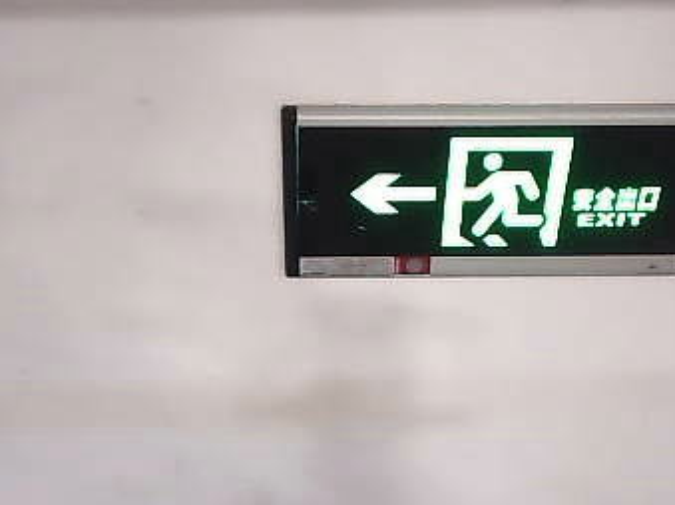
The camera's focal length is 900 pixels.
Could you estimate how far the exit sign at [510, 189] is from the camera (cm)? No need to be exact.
roughly 80 cm

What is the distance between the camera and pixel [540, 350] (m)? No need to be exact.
roughly 0.91 m

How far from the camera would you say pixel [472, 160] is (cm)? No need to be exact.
roughly 79 cm

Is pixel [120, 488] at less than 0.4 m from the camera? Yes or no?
no

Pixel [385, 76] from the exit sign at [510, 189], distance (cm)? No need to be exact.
roughly 15 cm

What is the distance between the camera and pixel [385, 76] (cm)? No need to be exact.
roughly 75 cm

